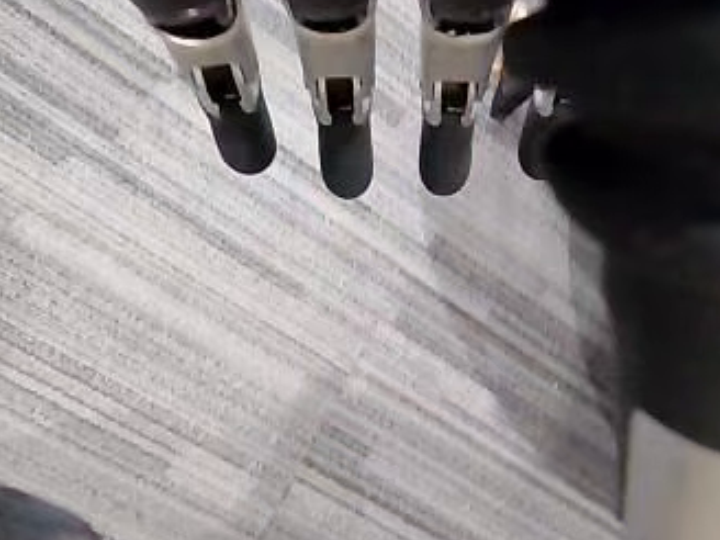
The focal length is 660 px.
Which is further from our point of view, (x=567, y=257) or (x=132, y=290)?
(x=567, y=257)

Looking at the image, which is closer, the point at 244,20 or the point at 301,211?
the point at 244,20

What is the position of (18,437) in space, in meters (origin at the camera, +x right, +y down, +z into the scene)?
(-0.269, 0.134, 0.538)

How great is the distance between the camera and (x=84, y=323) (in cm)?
58.0

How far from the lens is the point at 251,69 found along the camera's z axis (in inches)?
5.94

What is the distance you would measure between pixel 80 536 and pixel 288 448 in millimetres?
180

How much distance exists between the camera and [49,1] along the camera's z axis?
0.666 metres

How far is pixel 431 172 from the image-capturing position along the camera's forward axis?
18.5 cm

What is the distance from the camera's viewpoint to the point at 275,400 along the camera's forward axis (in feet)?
2.012

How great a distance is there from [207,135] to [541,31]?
0.644 meters

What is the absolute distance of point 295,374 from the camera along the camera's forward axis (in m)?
0.628

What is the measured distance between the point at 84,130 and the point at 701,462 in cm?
65.3

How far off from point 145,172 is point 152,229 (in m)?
0.056

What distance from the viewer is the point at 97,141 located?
2.092ft

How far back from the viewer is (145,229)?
0.625 m

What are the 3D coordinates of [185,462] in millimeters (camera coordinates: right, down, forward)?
(-150, 167, 572)

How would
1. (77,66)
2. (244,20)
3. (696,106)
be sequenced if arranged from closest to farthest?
(696,106) < (244,20) < (77,66)

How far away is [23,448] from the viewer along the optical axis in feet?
1.761

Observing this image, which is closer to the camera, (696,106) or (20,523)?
(696,106)

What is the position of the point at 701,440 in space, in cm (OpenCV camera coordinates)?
(3.5, 1.7, 6.4)

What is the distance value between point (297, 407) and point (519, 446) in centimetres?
24.6

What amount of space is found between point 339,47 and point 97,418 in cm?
50.0

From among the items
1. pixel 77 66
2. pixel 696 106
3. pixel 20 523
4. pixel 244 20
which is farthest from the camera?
pixel 77 66
